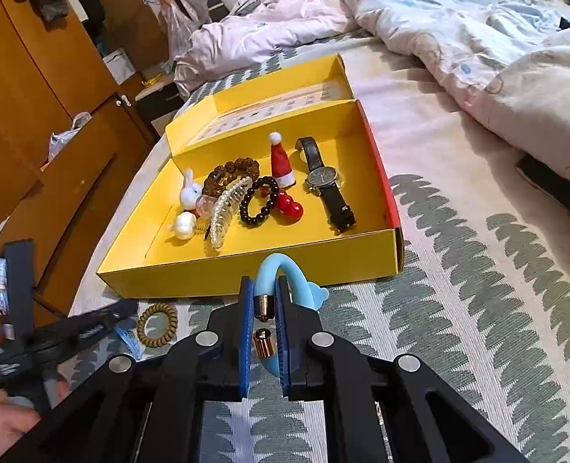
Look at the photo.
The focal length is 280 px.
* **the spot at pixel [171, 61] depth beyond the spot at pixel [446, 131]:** 33.4 inches
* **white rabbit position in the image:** [188, 196]
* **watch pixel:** [323, 179]
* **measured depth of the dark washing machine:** Dark washing machine not found
